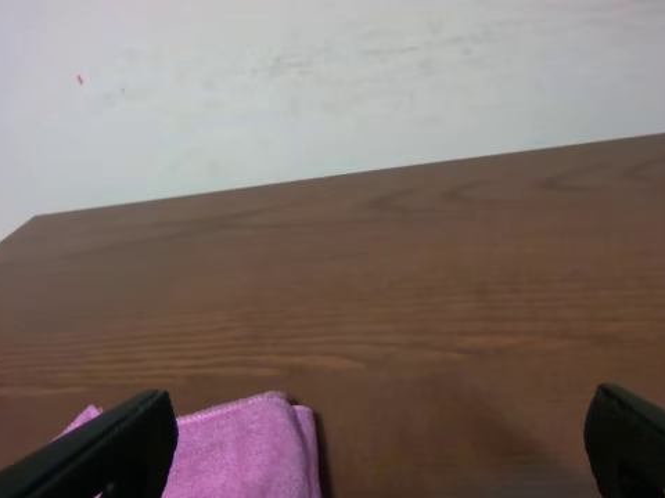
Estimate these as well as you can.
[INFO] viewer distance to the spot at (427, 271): 404 mm
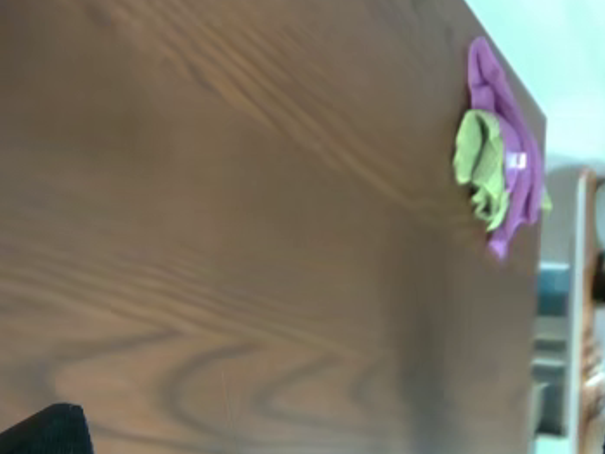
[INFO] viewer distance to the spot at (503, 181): 778 mm
